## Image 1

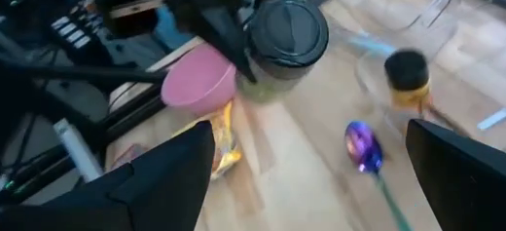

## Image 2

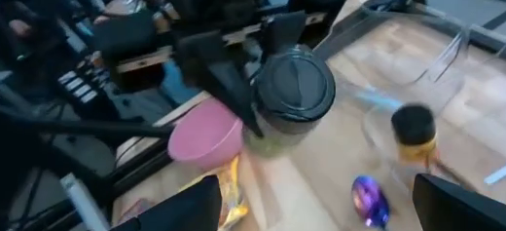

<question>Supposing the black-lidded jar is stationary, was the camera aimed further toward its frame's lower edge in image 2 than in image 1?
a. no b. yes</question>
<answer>a.</answer>
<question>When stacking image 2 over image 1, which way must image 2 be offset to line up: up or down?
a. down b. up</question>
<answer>b.</answer>
